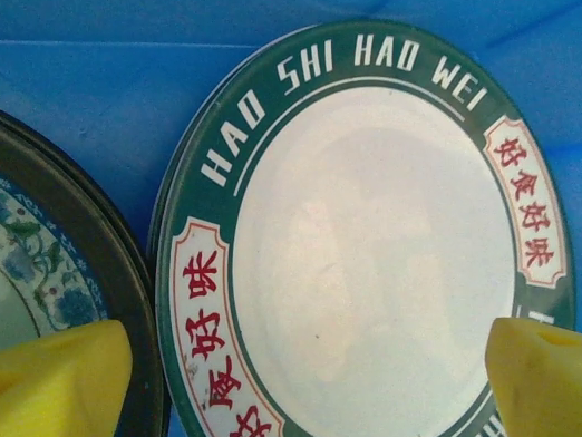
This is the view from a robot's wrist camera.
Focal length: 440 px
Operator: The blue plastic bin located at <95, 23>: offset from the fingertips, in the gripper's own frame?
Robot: left 6.5cm, up 5.7cm, forward 7.1cm
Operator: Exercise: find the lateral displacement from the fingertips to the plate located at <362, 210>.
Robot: right 2.2cm
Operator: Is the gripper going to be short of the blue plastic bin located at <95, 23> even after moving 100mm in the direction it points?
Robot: no
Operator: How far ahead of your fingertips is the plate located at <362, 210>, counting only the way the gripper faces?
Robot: 8.0cm
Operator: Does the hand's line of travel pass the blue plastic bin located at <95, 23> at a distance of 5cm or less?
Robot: no
